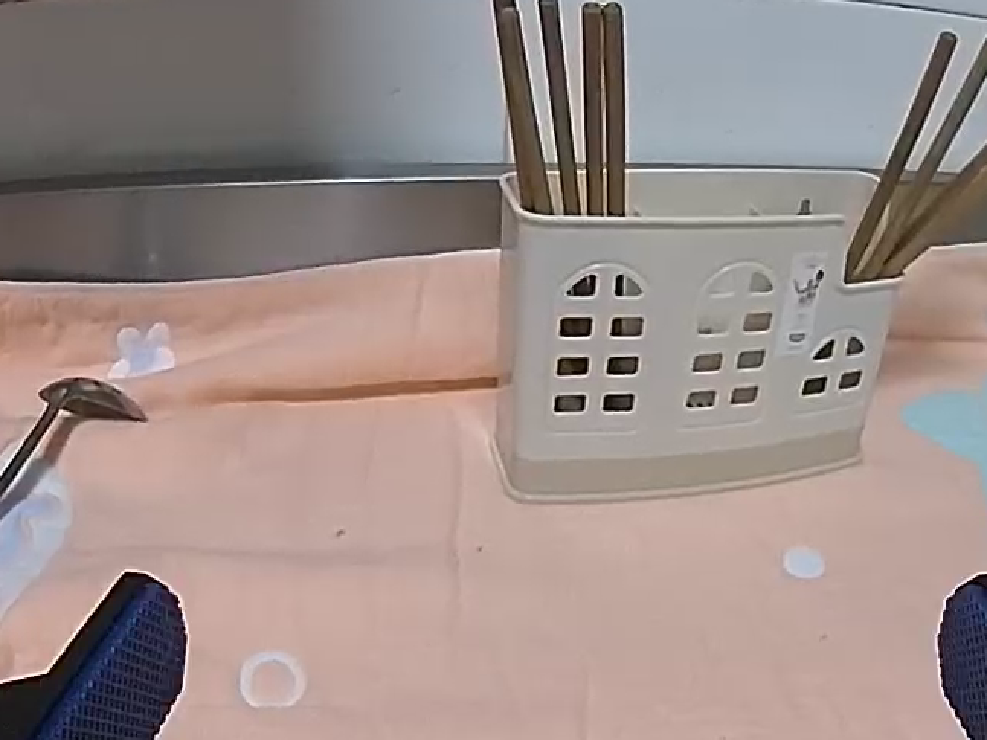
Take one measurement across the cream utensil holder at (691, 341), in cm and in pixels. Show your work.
Real size ~ 15.5 cm
Edges: (696, 171), (696, 490)
Size in the image = 490 - 171 = 319 px
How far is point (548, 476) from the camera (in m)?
0.435
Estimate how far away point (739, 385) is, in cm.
43.0
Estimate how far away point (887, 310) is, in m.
0.442
